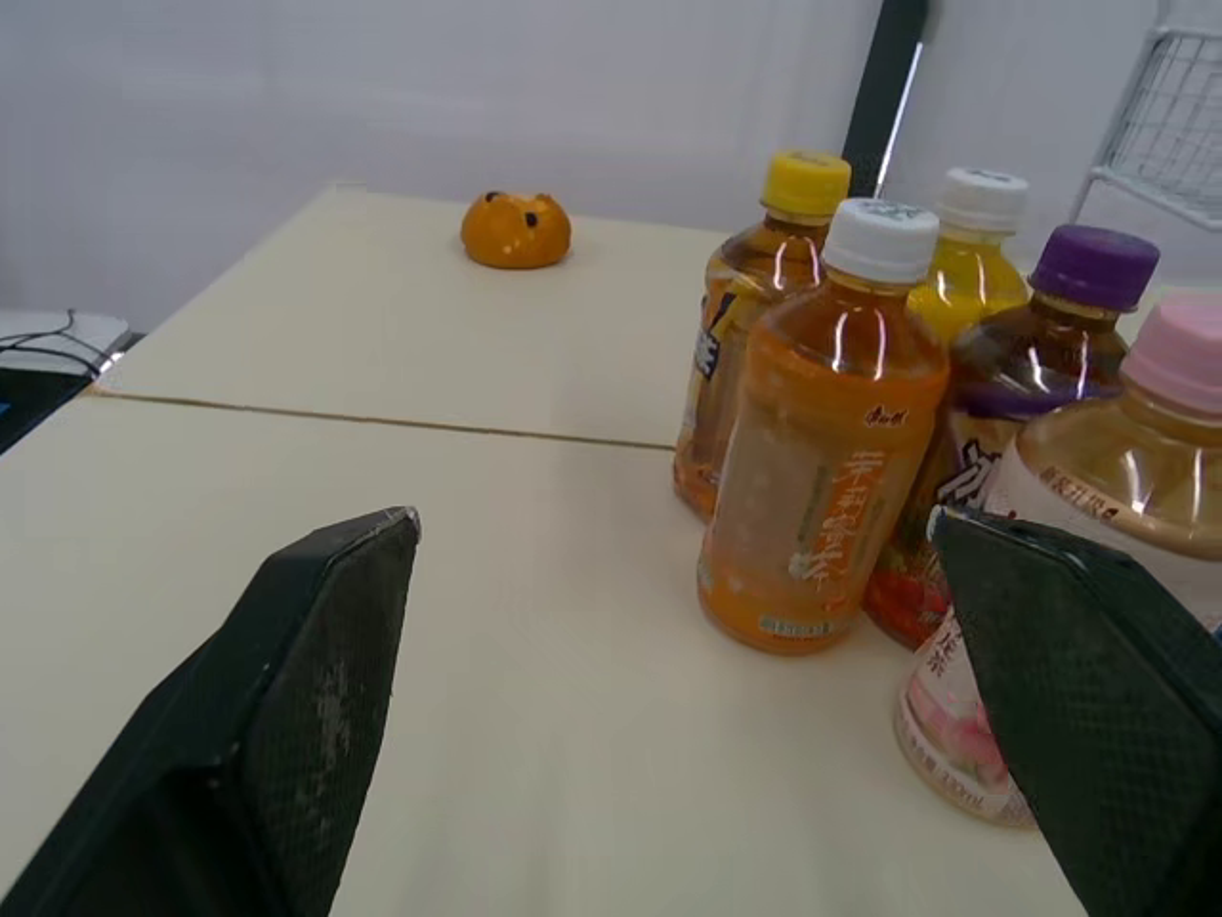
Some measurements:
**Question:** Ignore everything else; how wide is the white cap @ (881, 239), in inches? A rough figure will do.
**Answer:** 1 inch

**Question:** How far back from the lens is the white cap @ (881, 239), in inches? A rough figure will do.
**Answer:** 8 inches

